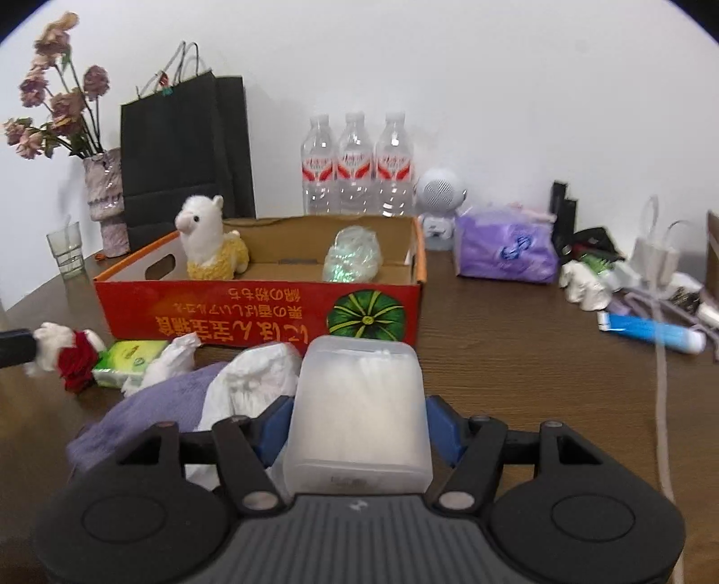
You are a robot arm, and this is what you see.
### I'm trying to tell which is farther from the camera, point (579, 229) or the tub at (359, 404).
point (579, 229)

### Find the distance between the box at (251, 311) and point (620, 391). Use centimeters.
32

### What distance separates the box at (251, 311) from the camera? Use centimeters.
25

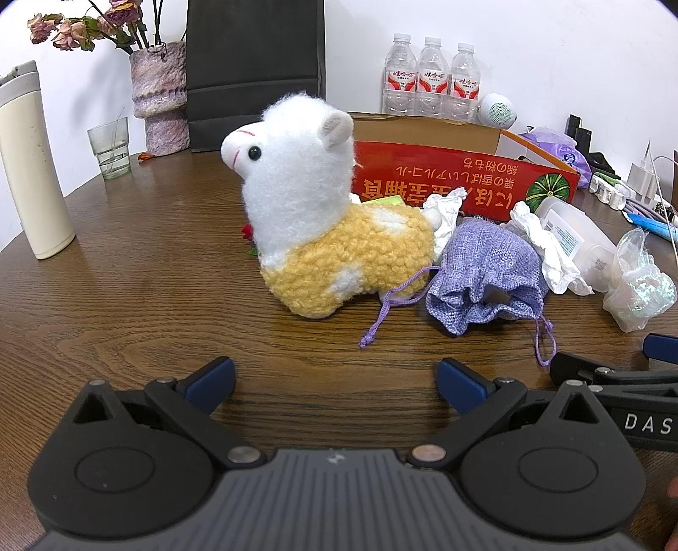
### I'm trying to tell which is farther from the camera, point (549, 136) or the purple drawstring pouch at (487, 276).
point (549, 136)

### Find the distance between point (582, 439) and the purple drawstring pouch at (487, 276). Use centimeters.
11

### What distance separates point (394, 186) from the camera? Use centimeters.
28

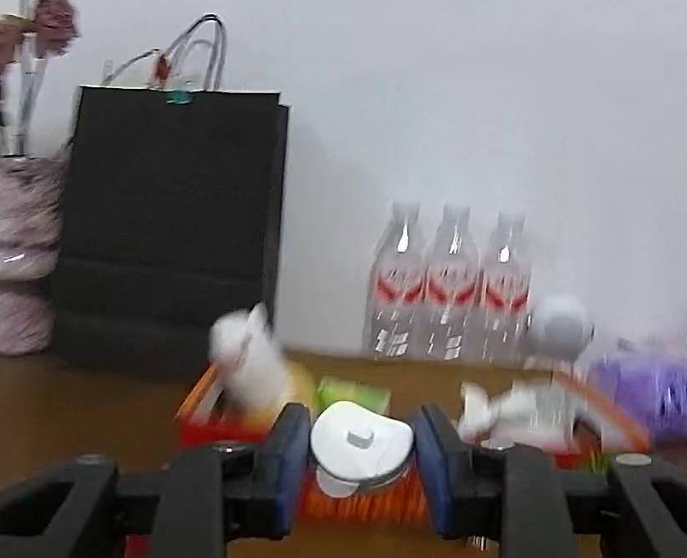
### Find the distance between point (326, 273) and point (454, 212). Use centimeters.
17

### What distance separates point (369, 73) from the camera? Use centimeters.
74

